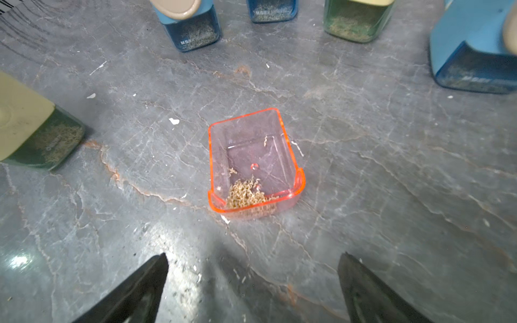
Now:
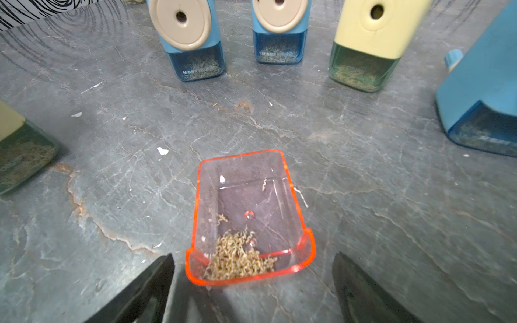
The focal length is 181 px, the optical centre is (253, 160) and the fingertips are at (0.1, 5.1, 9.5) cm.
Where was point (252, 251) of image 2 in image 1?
[259, 192]
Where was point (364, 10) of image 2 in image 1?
out of view
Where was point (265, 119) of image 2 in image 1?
[263, 81]
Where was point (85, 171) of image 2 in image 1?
[112, 145]
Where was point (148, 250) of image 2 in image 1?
[177, 200]
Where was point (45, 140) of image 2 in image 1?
[73, 121]
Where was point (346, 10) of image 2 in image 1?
out of view
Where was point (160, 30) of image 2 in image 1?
[153, 2]
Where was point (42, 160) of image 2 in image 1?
[74, 139]
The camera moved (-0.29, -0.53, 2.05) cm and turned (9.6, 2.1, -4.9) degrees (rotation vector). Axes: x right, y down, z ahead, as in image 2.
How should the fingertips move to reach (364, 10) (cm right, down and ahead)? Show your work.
Same point in image 1: out of view, so can't triangulate
Estimated depth ≈ 13.2 cm
Right of the camera ≈ 8.2 cm
Down from the camera ≈ -10.3 cm
Offset = (right, down, depth) − fingertips = (8.2, -10.3, 13.2) − (0.1, 5.1, 9.5) = (8.1, -15.4, 3.7) cm
Between the fingers? no
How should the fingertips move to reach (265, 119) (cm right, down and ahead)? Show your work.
Same point in image 1: (263, 81)
Lens distortion: small
Corrected for the turn = (263, 81) rotated by (-9.6, -2.1, 4.9) degrees = (261, 116)
Shift in x = 261 − 265 = -4 px, too small to triangulate
Estimated depth ≈ 16.3 cm
Right of the camera ≈ 1.1 cm
Down from the camera ≈ -3.5 cm
Offset = (right, down, depth) − fingertips = (1.1, -3.5, 16.3) − (0.1, 5.1, 9.5) = (1.0, -8.6, 6.8) cm
Between the fingers? no
